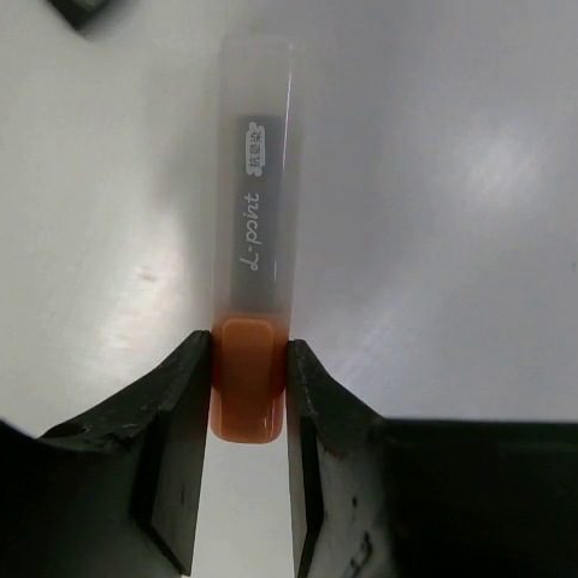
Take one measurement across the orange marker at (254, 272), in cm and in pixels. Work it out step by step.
True size ≈ 11.6 cm
Edges: (249, 442), (261, 37)
Apparent size = √((261 - 249)² + (442 - 37)²) = 405 px
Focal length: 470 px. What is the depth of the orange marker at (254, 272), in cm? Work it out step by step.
Distance = focal length × true size / apparent size = 470 × 11.6 / 405 = 13.5 cm
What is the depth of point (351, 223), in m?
0.174
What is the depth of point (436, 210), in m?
0.173
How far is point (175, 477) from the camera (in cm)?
9.1
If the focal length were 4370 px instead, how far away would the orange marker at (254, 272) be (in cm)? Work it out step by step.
Distance = focal length × true size / apparent size = 4370 × 11.6 / 405 = 125.2 cm
